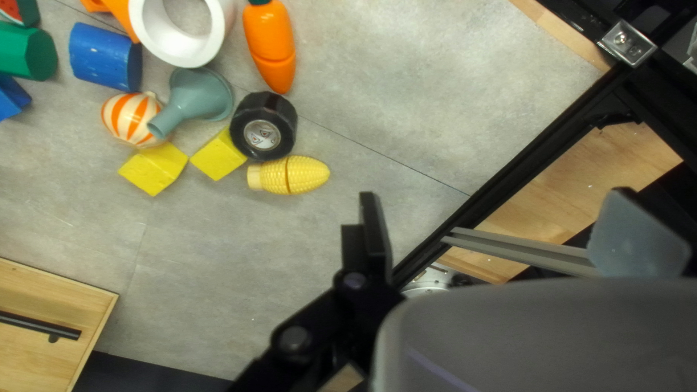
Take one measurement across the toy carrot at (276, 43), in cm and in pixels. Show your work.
Physical span ≈ 3.3 cm
Edges: (250, 50), (293, 40)
Span in pixels = √((293 - 250)² + (50 - 40)²) = 44 px
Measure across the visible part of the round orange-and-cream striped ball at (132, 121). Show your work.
Physical span ≈ 4.3 cm
Edges: (129, 93), (135, 146)
Span in pixels = √((135 - 129)² + (146 - 93)²) = 53 px
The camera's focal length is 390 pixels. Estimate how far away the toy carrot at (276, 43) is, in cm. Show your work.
Depth = focal length · physical span / span in pixels = 390 · 3.3 / 44 = 29.2 cm
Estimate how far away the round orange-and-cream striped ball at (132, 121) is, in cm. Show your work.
Depth = focal length · physical span / span in pixels = 390 · 4.3 / 53 = 31.6 cm
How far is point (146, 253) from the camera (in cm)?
50.0
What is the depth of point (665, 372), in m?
0.064
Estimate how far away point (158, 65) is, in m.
0.324
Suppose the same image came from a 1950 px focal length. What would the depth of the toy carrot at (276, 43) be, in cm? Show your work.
Depth = focal length · physical span / span in pixels = 1950 · 3.3 / 44 = 146.2 cm
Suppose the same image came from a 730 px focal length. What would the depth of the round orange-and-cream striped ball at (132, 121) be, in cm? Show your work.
Depth = focal length · physical span / span in pixels = 730 · 4.3 / 53 = 59.2 cm
